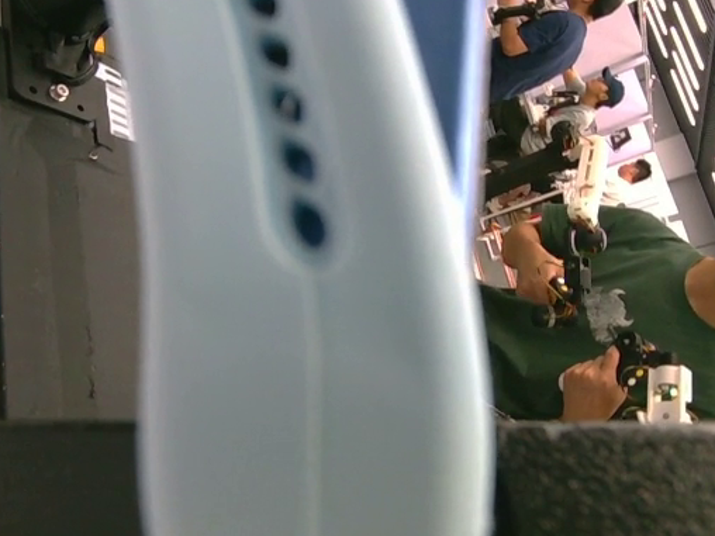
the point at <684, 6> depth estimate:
3957 mm
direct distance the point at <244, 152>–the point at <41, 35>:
487 mm
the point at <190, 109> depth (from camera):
52 mm
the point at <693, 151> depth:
4354 mm
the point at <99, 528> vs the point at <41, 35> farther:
the point at <41, 35>
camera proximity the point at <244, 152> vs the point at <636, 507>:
the point at <636, 507>
